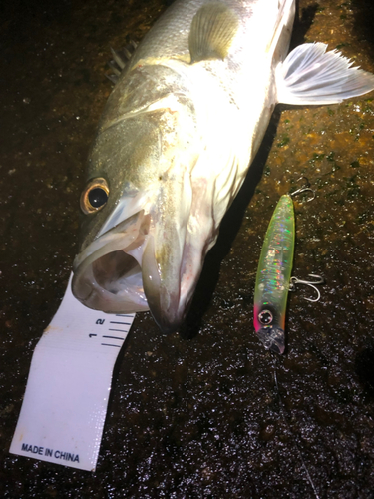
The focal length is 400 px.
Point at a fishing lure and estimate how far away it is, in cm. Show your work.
Location: (274, 275)
Edges: (268, 349), (286, 194)
Apparent span = √((286 - 268)² + (349 - 194)²) = 156 px
Actual span ≈ 10.4 cm
Distance from the camera = focal length × actual span / apparent span = 400 × 10.4 / 156 = 26.7 cm
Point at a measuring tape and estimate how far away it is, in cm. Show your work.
Location: (71, 385)
Edges: (49, 461), (71, 275)
Apparent span = √((71 - 49)² + (461 - 275)²) = 187 px
Actual span ≈ 13.4 cm
Distance from the camera = focal length × actual span / apparent span = 400 × 13.4 / 187 = 28.7 cm
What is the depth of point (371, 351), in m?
0.258
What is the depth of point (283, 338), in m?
0.258
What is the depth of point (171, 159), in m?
0.217
